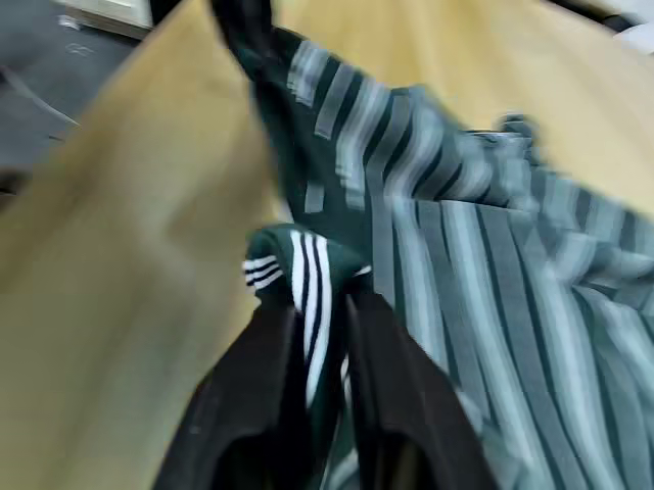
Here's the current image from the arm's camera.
the spot at pixel column 358, row 306 distance from viewpoint: 73 mm
the spot at pixel column 580, row 289 depth: 178 mm
excess range of the spot at pixel column 636, row 470 relative to the spot at pixel column 372, row 303: 54 mm
